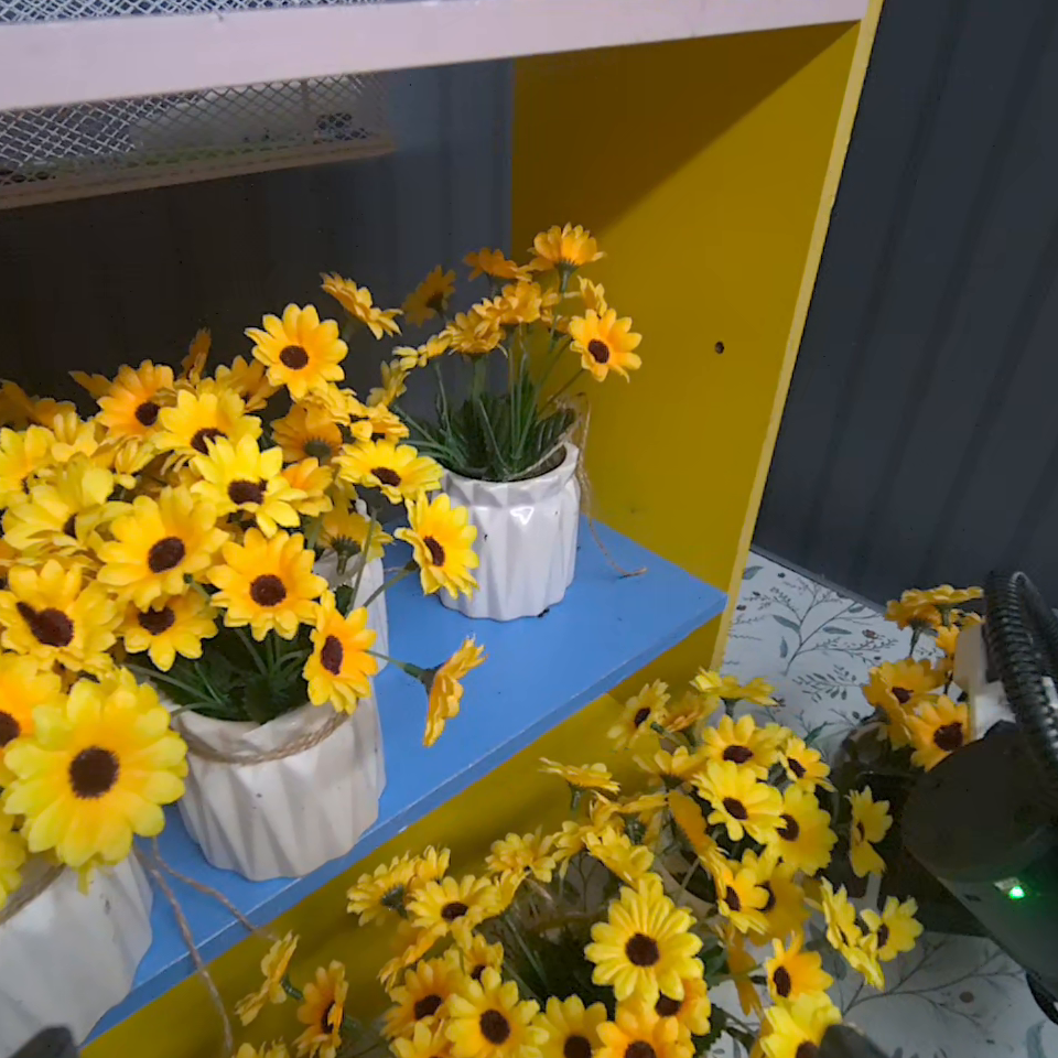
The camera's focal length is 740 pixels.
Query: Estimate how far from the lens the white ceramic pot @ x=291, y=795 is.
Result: 0.279 metres
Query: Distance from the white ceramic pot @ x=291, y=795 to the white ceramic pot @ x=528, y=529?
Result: 0.189 metres
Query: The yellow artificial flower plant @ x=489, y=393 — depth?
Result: 0.404 metres
